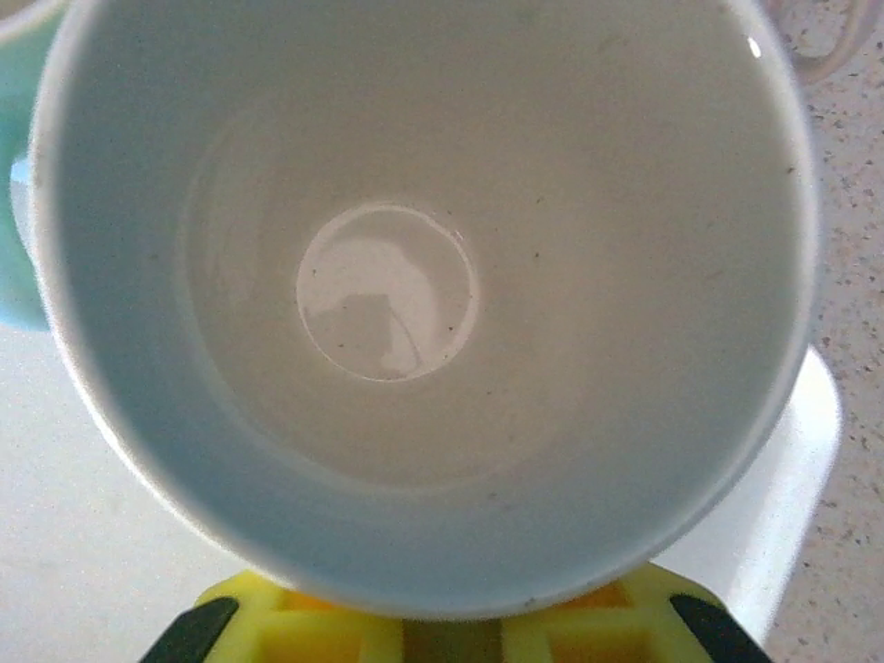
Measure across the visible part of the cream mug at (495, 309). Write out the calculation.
Physical size ≈ 7.6 cm
Opposite edges: (47, 309), (812, 309)
Size in the image = 812 − 47 = 765 px
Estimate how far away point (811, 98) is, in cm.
21.3
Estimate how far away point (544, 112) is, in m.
0.086
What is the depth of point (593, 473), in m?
0.068
